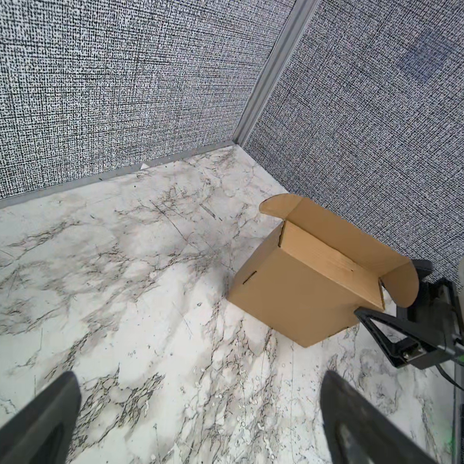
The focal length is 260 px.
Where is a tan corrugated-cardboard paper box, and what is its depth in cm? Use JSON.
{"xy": [311, 274], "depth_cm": 31.7}
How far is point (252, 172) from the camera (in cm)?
68.7
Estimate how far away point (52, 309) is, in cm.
31.4
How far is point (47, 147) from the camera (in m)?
0.402
